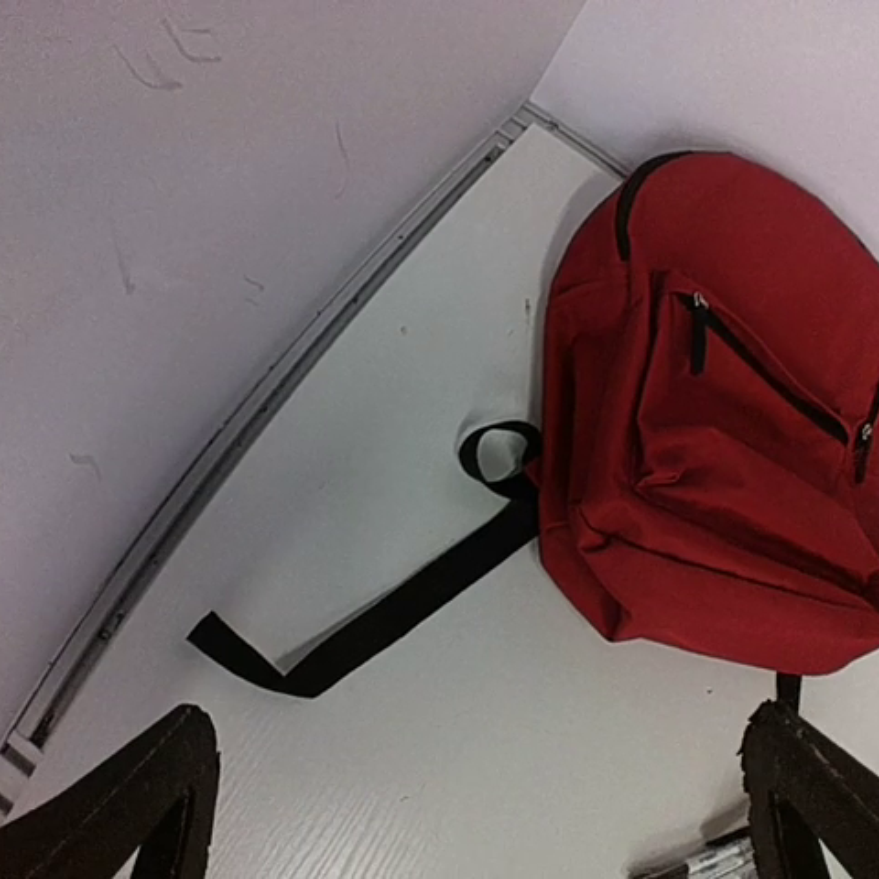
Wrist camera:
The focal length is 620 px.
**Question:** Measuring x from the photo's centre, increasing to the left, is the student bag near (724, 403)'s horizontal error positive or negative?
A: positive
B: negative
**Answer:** B

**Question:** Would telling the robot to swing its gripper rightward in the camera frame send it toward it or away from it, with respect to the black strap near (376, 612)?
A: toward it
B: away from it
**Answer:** B

